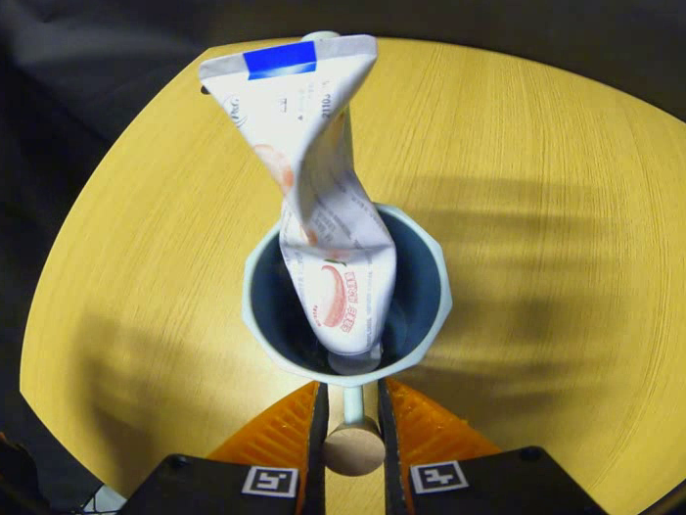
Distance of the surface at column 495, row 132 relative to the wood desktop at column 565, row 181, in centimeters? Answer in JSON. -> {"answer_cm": 9.5}
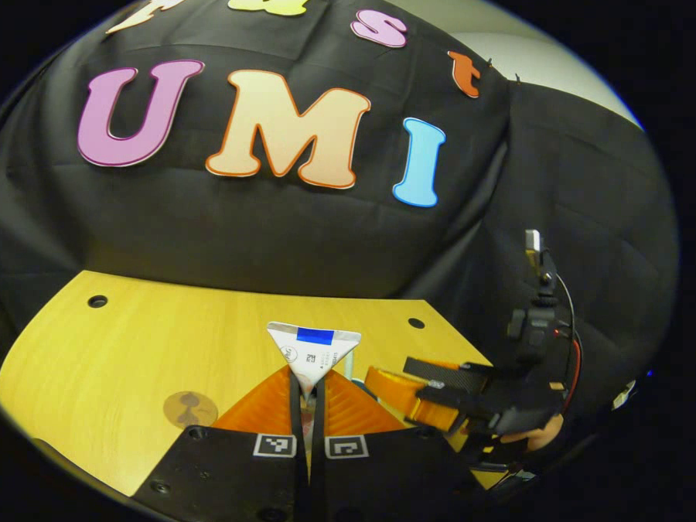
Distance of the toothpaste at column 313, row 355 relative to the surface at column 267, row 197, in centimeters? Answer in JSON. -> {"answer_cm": 50.2}
